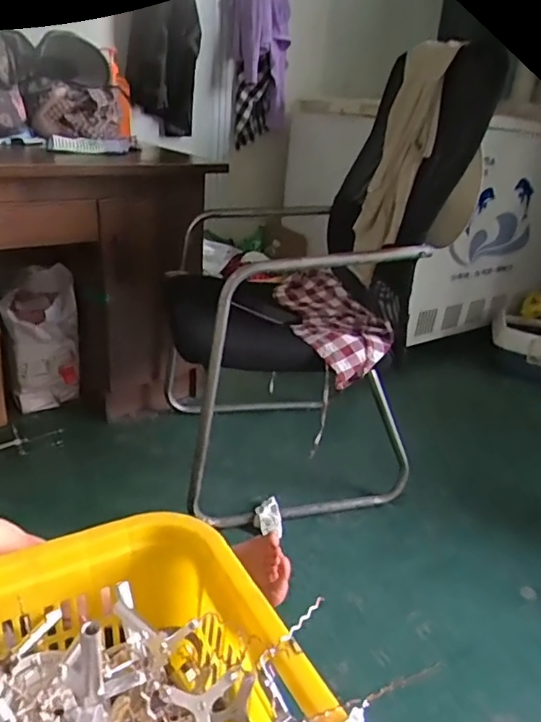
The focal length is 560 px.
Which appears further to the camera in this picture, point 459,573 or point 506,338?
point 506,338

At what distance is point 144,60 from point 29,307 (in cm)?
98.4

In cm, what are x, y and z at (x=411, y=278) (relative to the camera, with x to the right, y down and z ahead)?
(31.6, -18.4, 125.1)

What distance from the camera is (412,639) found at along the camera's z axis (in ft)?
3.402

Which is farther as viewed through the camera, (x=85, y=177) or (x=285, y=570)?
(x=85, y=177)

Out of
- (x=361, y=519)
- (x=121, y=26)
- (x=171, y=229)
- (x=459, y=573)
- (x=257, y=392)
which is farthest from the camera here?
(x=121, y=26)

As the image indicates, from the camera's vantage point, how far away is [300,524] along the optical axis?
4.135ft

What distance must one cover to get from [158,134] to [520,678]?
2106mm

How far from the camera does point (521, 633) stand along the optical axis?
106.8cm

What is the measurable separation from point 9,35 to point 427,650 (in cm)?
192.8

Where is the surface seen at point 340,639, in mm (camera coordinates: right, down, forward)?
(128, 510, 1022)

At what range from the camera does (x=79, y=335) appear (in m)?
1.706

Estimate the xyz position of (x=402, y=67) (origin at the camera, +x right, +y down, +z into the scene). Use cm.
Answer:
(37.0, -82.2, 156.2)

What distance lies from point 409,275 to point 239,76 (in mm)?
1596

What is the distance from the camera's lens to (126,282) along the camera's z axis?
154.0 cm

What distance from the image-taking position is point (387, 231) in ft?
4.606

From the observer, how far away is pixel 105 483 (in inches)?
53.02

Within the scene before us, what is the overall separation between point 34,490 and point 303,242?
167.6 centimetres

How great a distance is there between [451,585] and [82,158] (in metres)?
1.432

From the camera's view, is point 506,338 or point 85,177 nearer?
point 85,177

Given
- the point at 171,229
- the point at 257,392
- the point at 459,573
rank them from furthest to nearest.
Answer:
the point at 257,392, the point at 171,229, the point at 459,573

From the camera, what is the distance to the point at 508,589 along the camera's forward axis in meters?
1.143

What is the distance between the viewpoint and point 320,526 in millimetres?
1285
